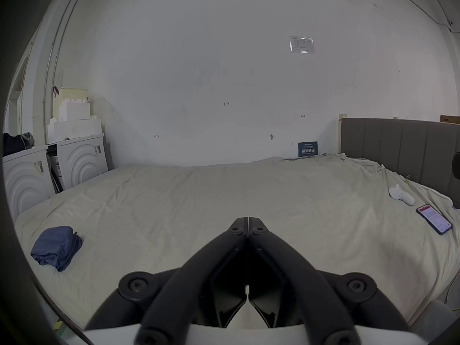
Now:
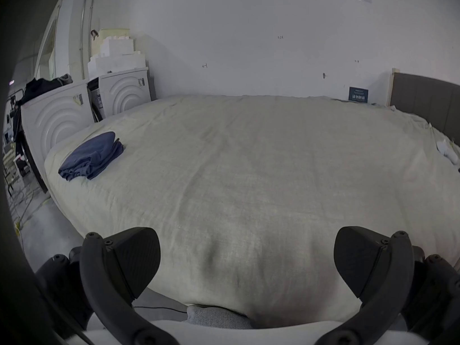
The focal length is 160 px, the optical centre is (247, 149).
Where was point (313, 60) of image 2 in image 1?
[259, 123]
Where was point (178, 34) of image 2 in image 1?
[131, 101]
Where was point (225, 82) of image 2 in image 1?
[176, 152]
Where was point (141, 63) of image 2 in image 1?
[98, 129]
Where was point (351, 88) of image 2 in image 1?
[300, 144]
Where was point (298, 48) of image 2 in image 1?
[244, 113]
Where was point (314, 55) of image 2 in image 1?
[260, 118]
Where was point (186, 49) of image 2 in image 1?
[138, 117]
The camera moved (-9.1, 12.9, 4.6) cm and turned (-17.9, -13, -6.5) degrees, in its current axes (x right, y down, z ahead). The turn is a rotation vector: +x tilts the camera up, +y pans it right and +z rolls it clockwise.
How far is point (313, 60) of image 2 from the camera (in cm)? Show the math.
Match in image 1: (259, 123)
Lens distortion: too large to triangulate
Depth ≈ 101.5 cm
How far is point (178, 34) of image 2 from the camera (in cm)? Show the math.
Match in image 1: (131, 101)
Lens distortion: too large to triangulate
Depth ≈ 112.5 cm
